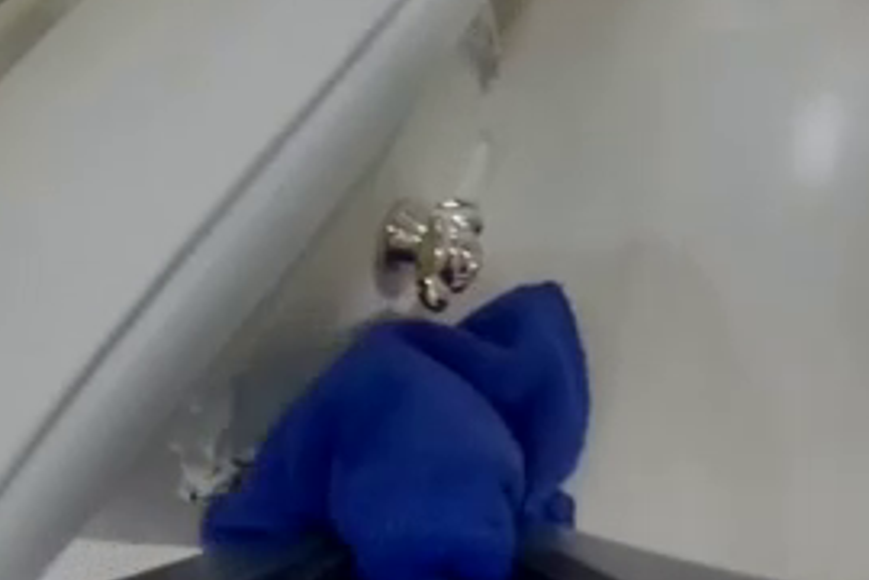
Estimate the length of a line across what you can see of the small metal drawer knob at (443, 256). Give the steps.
Actual size ≈ 2.4 cm
Edges: (381, 256), (481, 256)
Size in the image = 481 - 381 = 100 px
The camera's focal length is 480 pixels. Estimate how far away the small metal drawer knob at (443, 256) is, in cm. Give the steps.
Distance = focal length · actual size / size in the image = 480 · 2.4 / 100 = 11.5 cm
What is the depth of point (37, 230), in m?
0.092
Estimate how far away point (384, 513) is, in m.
0.082
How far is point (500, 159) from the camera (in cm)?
16.9
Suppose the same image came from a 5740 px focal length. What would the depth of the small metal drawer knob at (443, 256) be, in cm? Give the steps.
Distance = focal length · actual size / size in the image = 5740 · 2.4 / 100 = 137.8 cm
